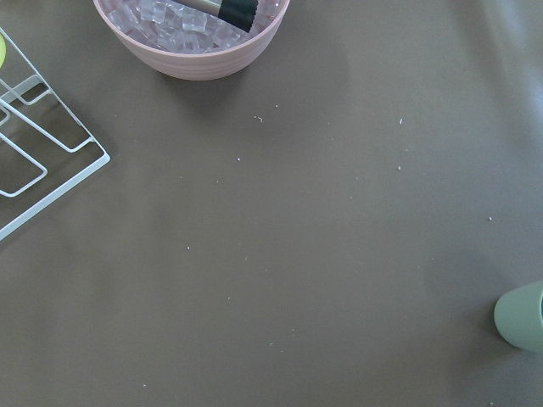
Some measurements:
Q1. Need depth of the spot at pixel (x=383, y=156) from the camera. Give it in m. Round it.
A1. 0.45 m

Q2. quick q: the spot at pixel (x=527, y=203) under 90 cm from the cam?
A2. yes

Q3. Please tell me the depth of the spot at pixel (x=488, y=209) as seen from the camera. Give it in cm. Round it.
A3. 44 cm

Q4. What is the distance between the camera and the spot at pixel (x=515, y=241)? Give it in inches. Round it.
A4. 17 in

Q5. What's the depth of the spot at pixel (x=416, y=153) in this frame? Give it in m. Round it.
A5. 0.45 m

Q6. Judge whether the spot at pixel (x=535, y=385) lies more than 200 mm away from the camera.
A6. yes

